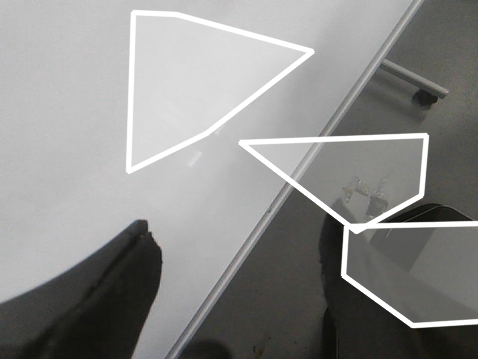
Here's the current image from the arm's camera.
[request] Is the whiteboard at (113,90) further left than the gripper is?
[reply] yes
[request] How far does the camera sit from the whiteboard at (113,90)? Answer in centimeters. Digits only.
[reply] 29.9
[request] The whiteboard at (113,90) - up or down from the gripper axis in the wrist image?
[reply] up
